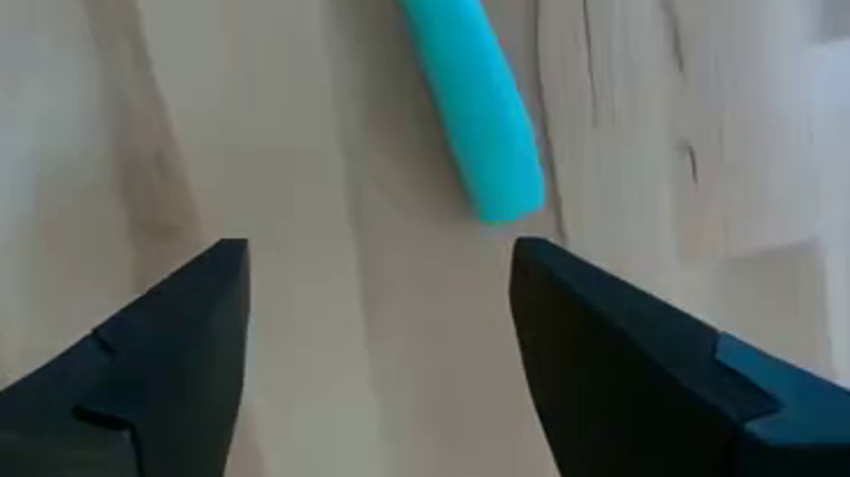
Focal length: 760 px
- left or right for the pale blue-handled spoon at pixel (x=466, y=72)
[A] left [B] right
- B
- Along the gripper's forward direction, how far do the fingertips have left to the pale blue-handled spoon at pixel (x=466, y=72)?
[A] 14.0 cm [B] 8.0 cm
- B
